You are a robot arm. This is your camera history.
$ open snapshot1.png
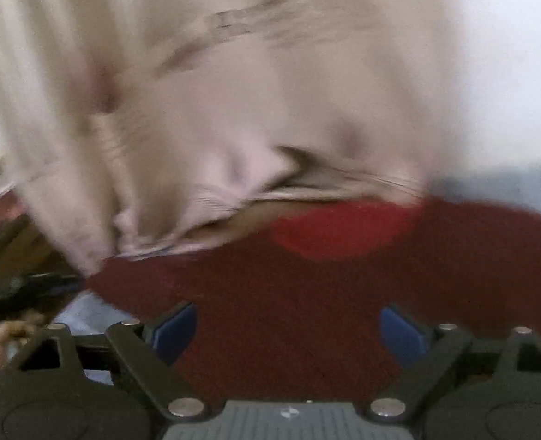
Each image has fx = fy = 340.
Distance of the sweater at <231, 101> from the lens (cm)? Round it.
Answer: 55
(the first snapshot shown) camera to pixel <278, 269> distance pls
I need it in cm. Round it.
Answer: 38
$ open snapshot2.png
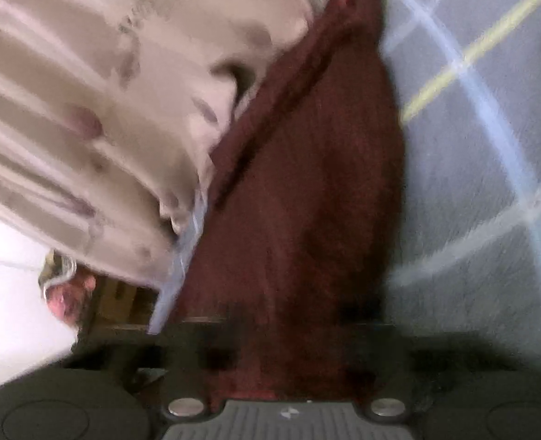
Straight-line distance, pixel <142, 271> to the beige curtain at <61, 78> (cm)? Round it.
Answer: 90
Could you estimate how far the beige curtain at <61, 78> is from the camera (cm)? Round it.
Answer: 66
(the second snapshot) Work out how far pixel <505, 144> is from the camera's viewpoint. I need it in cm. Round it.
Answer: 12
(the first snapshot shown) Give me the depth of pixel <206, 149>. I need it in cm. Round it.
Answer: 65
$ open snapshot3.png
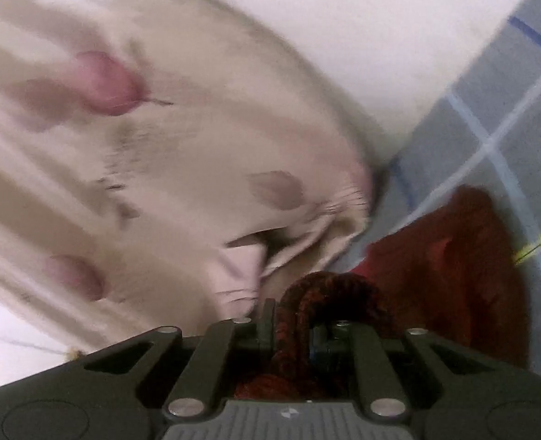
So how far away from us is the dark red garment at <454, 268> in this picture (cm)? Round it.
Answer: 18
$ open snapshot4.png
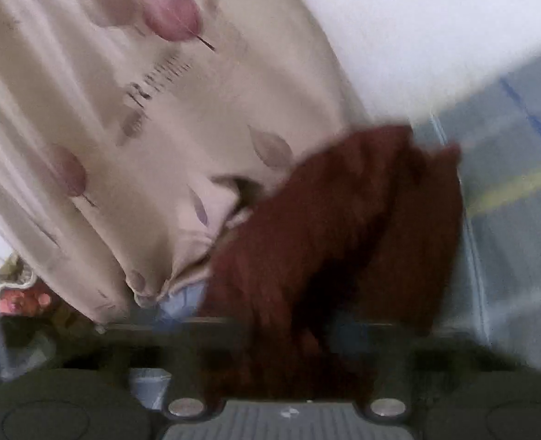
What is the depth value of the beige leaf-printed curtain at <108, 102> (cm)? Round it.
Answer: 62
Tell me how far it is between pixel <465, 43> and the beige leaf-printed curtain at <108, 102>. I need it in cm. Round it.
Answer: 64
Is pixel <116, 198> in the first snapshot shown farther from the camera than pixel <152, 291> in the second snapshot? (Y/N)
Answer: N
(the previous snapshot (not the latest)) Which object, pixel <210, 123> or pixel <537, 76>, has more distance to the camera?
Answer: pixel <210, 123>
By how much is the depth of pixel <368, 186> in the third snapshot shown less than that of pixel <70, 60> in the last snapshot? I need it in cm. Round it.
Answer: 20
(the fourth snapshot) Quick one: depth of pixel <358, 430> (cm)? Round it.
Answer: 5
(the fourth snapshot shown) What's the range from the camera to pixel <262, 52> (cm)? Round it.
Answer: 43
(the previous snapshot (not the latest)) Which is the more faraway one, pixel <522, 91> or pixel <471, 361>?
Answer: pixel <522, 91>
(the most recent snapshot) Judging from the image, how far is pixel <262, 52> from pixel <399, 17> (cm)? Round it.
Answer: 19
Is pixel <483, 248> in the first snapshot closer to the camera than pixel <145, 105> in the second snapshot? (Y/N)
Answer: Y
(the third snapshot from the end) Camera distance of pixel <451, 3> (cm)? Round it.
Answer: 20
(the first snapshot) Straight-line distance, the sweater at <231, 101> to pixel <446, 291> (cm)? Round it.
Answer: 45
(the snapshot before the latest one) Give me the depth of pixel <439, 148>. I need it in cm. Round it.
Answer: 30
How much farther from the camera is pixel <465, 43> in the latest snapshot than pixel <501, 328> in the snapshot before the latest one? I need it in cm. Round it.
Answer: 19
